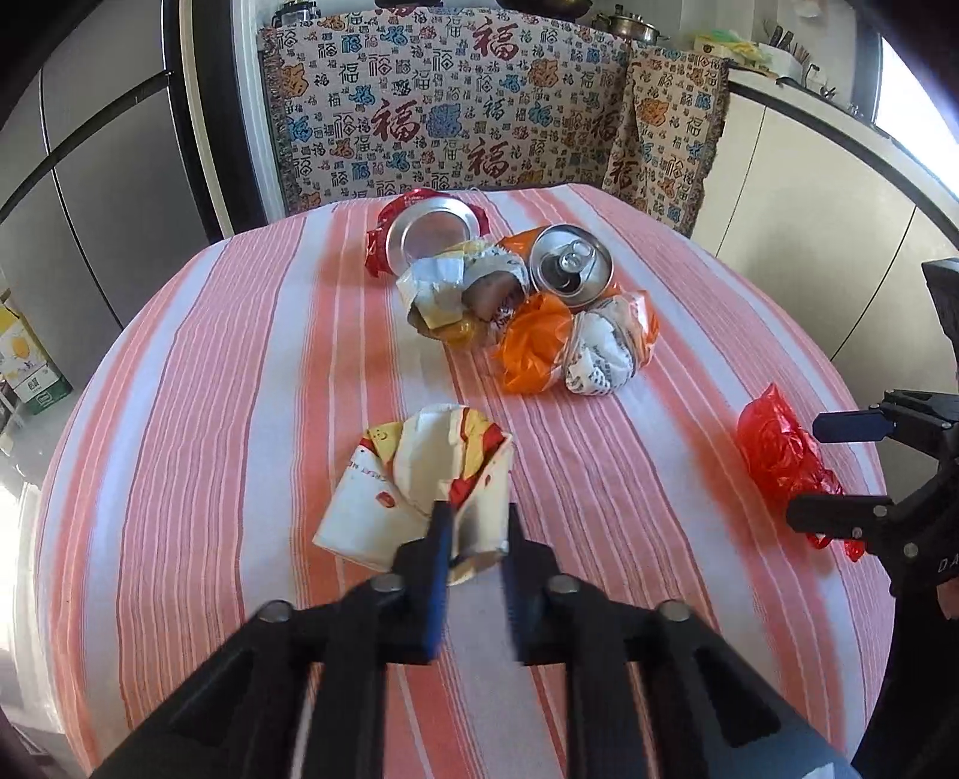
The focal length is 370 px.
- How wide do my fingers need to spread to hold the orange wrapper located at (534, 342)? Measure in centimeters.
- I'd estimate 3 cm.
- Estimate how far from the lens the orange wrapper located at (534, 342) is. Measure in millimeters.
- Around 174 mm.
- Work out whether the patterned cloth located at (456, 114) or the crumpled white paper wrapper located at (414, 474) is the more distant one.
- The patterned cloth is further.
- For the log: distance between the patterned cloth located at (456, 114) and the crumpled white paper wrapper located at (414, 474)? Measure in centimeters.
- It comes to 93 cm.
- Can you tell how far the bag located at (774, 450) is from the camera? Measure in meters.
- 0.13 m, roughly.
